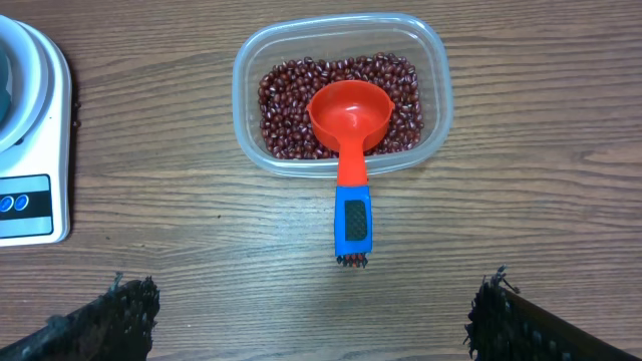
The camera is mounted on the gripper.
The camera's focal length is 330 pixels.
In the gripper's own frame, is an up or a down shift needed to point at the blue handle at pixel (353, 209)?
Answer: down
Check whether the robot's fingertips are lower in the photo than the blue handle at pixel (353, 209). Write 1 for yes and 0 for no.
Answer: 1
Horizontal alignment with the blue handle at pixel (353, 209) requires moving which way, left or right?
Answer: right
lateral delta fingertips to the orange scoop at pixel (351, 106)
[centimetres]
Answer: right: 2.7 cm
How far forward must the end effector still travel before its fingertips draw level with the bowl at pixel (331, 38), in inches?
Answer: 8.2 in
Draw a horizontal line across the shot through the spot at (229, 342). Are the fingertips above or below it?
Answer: above
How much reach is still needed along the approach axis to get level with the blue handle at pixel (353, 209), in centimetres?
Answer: 10.5 cm
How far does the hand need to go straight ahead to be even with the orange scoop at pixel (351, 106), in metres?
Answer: 0.212 m
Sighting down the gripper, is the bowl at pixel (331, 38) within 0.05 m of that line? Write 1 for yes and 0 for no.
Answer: 0
